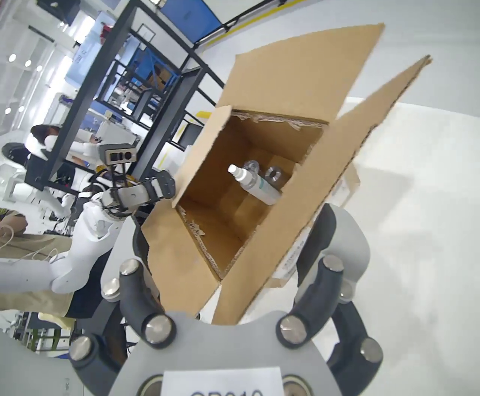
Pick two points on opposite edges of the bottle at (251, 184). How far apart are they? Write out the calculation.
Physical size ≈ 3.8 cm
Edges: (247, 191), (258, 175)
Size in pixels = √((258 − 247)² + (191 − 175)²) = 19 px
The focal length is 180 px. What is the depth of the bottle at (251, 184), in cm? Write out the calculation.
Depth = focal length × physical size ÷ size in pixels = 180 × 3.8 ÷ 19 = 36.0 cm
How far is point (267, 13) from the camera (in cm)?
235.9
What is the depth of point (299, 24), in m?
1.74
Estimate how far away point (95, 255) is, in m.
0.51
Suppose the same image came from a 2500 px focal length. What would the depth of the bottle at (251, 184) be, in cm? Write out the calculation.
Depth = focal length × physical size ÷ size in pixels = 2500 × 3.8 ÷ 19 = 500.0 cm
